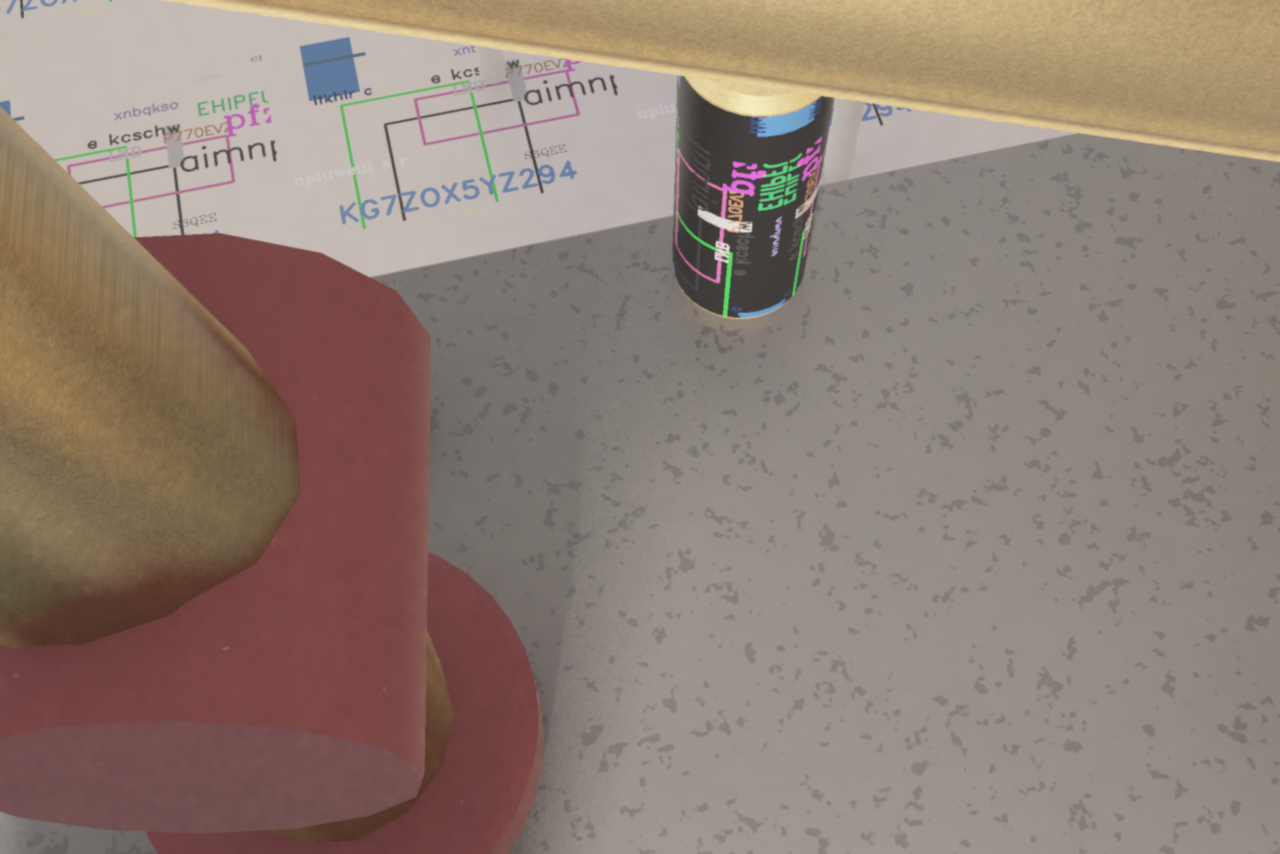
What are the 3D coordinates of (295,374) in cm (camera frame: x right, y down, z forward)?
(-7.4, -1.1, 31.8)

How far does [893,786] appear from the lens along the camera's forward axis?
1.649 ft

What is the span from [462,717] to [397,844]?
0.145ft

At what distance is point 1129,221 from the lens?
605 millimetres

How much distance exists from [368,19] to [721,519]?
414 millimetres

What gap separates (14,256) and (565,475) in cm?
34.2

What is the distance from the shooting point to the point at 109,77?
1.573 meters

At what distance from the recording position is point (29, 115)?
1.551m

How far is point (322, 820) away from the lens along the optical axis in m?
0.358

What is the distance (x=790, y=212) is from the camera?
0.522 meters

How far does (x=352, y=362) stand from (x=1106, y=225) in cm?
38.0

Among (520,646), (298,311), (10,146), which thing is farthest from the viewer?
(520,646)

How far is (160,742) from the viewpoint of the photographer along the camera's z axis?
0.289m

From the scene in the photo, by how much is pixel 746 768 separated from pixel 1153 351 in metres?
0.231

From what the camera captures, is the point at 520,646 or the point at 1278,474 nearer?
the point at 520,646

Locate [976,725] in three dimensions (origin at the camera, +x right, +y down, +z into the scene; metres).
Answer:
(0.116, 0.103, 0.512)

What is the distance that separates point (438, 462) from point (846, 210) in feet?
0.646

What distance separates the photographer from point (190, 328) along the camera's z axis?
27.4 centimetres

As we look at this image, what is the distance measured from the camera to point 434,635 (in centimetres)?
49.1

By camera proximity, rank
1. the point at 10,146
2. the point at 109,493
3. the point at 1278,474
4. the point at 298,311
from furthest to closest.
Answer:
the point at 1278,474
the point at 298,311
the point at 109,493
the point at 10,146

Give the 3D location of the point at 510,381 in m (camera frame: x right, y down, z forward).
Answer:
(-0.050, -0.018, 0.573)

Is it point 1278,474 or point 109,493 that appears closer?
point 109,493

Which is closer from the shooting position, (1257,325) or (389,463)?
(389,463)
